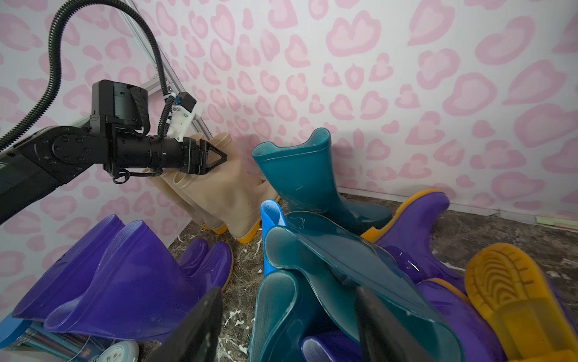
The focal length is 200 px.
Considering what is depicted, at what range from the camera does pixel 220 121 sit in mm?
734

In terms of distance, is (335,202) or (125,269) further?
(335,202)

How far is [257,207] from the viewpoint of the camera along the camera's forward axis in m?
0.60

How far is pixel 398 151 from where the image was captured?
0.49m

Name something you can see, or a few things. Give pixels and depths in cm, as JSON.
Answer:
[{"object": "dark teal boot", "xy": [344, 260], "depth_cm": 18.4}, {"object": "purple boot", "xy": [462, 317], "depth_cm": 25.0}]

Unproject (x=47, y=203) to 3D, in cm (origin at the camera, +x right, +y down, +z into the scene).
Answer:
(-59.9, 5.0, 50.4)

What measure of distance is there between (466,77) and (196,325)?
0.48 meters

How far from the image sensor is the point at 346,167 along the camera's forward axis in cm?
59.5

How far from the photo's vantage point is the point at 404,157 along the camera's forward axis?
1.612ft

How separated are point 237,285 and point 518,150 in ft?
2.12

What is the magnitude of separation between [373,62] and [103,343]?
2.764 ft

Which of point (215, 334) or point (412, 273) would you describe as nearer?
point (215, 334)

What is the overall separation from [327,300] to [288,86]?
1.548 ft

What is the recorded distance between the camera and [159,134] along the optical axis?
0.37 m

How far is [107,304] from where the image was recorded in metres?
0.30

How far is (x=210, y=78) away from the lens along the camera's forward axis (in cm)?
62.3

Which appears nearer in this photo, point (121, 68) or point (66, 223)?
point (66, 223)

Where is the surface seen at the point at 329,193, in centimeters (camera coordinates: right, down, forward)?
(9.3, 2.3, 43.8)
